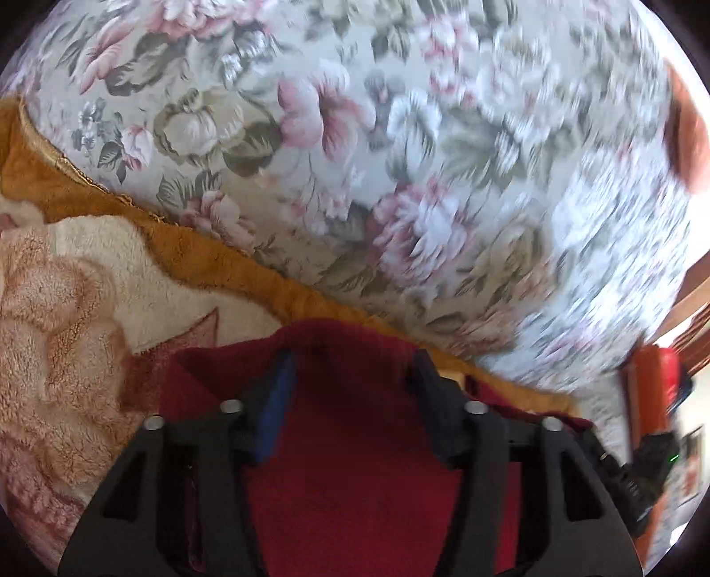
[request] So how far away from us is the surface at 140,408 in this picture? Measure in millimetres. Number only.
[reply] 102
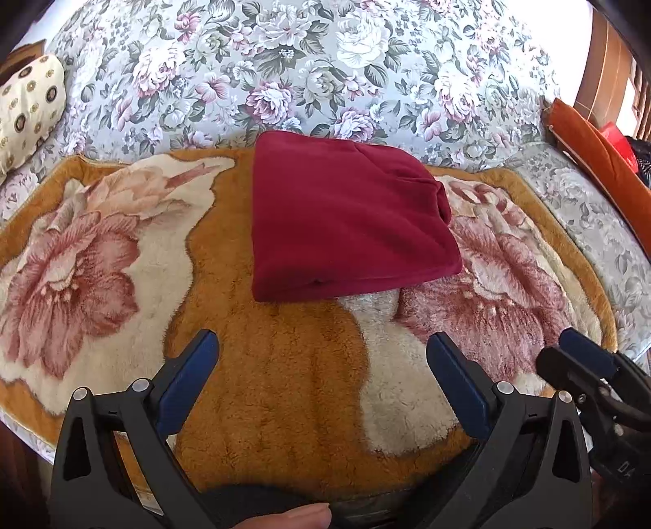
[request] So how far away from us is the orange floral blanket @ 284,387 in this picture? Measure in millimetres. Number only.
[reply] 151
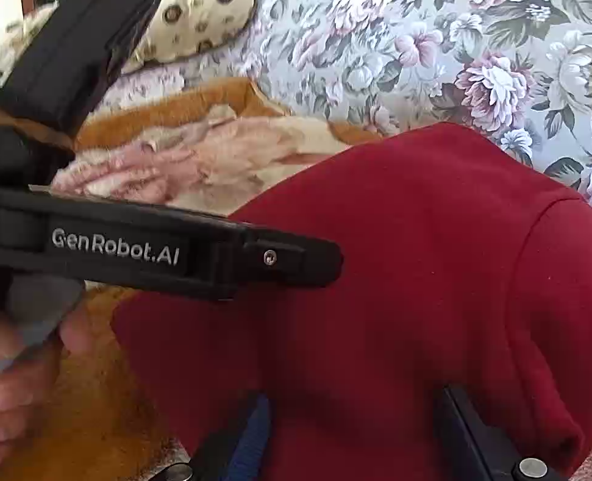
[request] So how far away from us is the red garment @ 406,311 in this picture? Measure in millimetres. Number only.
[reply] 125
